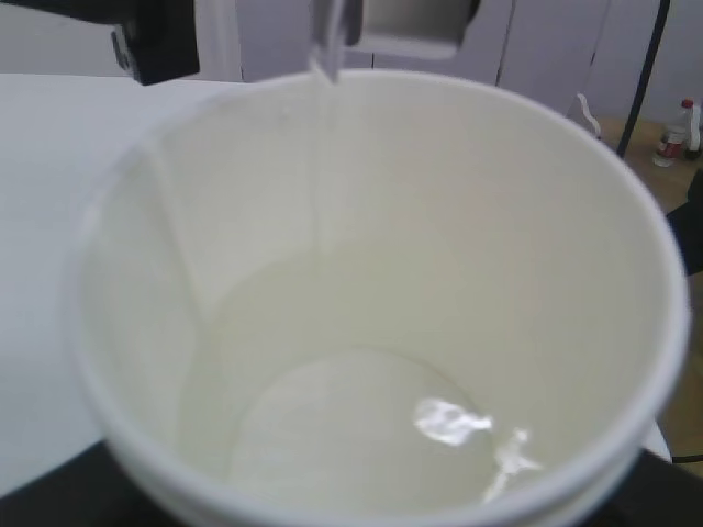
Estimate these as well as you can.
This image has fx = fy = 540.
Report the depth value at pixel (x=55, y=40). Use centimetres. Approximately 64.4 centimetres.
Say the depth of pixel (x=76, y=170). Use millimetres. Approximately 399 millimetres.
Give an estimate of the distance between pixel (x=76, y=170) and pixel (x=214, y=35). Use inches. Approximately 36.0 inches.
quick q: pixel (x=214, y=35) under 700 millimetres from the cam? No.
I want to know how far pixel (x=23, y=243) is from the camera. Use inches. Approximately 13.1 inches.
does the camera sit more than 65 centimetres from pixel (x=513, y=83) Yes.
